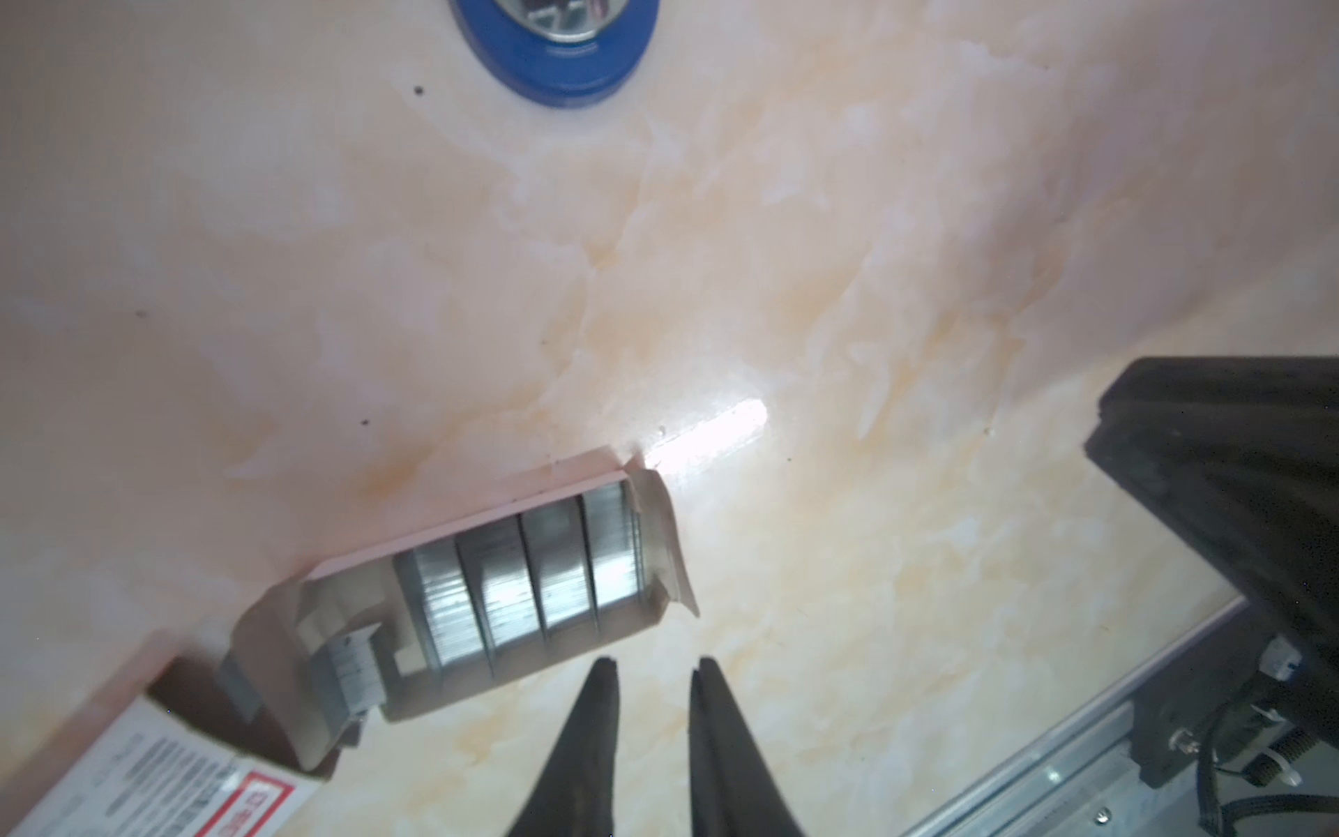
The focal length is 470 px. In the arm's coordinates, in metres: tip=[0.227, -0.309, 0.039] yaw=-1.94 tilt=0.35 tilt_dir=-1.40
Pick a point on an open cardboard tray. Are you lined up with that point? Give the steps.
Open cardboard tray: pixel (656, 536)
Spot straight below the gripper: (612, 591)
Error right in the image: about 0.012 m
Error up in the image: about 0.013 m
Image right, in the arm's axes = (cos(yaw), sin(yaw)) = (cos(-1.94), sin(-1.94)) = (-0.361, -0.933)
Image up, in the arm's axes = (-sin(yaw), cos(yaw)) = (0.933, -0.361)
Move = error right * image right + error up * image up = 0.012 * (-0.361, -0.933) + 0.013 * (0.933, -0.361) = (0.008, -0.016) m
Target = tip + move = (0.227, -0.309) + (0.008, -0.016) = (0.235, -0.325) m
Distance to move = sqrt(0.008^2 + (-0.016)^2) = 0.018 m
Lined up (within 0.02 m)? 0.018 < 0.02, so yes
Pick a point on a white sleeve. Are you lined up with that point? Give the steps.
White sleeve: pixel (145, 768)
Spot straight below the gripper: (612, 591)
Error right in the image: about -0.094 m
Error up in the image: about -0.010 m
Image right, in the arm's axes = (cos(yaw), sin(yaw)) = (cos(-1.94), sin(-1.94)) = (-0.361, -0.933)
Image up, in the arm's axes = (-sin(yaw), cos(yaw)) = (0.933, -0.361)
Move = error right * image right + error up * image up = -0.094 * (-0.361, -0.933) + (-0.010) * (0.933, -0.361) = (0.025, 0.091) m
Target = tip + move = (0.227, -0.309) + (0.025, 0.091) = (0.252, -0.218) m
Distance to move = sqrt(0.025^2 + 0.091^2) = 0.094 m
Lined up (within 0.02 m)? 0.094 >= 0.02, so no
